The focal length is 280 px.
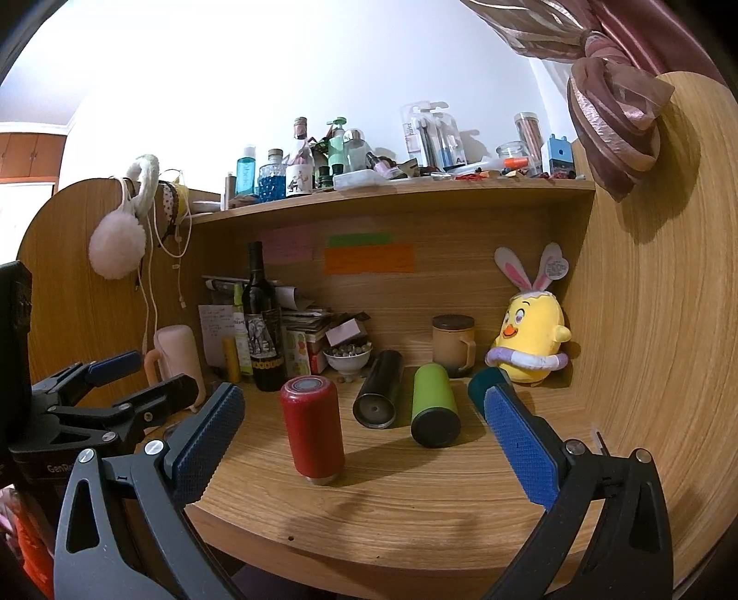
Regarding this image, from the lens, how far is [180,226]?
0.488m

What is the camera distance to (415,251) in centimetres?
60.9

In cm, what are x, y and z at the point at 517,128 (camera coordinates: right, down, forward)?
(32.9, -37.9, 45.2)

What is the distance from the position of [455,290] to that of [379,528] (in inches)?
19.67

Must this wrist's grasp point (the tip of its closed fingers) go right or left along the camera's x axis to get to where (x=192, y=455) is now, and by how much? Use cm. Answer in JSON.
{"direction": "left", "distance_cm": 5.2}

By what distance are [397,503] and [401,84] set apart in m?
0.819

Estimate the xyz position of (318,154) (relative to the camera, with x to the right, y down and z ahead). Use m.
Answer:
(-0.093, -0.319, 0.532)

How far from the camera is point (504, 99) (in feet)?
1.601

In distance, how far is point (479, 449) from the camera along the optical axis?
327 millimetres

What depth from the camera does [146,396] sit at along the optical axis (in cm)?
10.9

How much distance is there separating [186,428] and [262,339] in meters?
0.461

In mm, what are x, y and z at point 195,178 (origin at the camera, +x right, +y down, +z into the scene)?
(-539, -411, 730)

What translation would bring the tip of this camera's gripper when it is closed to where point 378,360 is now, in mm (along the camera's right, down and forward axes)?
(28, 65, 399)

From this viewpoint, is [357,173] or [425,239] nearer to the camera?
[357,173]

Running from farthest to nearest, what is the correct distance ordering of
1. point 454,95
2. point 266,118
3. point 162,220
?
point 266,118 → point 454,95 → point 162,220

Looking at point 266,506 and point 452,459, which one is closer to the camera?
point 266,506

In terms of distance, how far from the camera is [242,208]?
0.447m

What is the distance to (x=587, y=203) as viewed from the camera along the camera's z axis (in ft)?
1.097

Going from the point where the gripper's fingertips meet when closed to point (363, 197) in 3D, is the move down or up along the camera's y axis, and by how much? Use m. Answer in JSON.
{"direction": "up", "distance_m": 0.198}

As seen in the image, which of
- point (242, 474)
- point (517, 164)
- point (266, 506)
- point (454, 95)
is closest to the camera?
point (266, 506)

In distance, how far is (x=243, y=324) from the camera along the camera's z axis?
551 mm

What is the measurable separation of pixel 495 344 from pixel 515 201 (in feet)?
1.011

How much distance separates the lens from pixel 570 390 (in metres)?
0.417

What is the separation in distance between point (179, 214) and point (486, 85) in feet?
2.497

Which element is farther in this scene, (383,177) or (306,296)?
(306,296)

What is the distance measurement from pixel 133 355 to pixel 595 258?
0.596m

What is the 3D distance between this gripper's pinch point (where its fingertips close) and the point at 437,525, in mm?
213
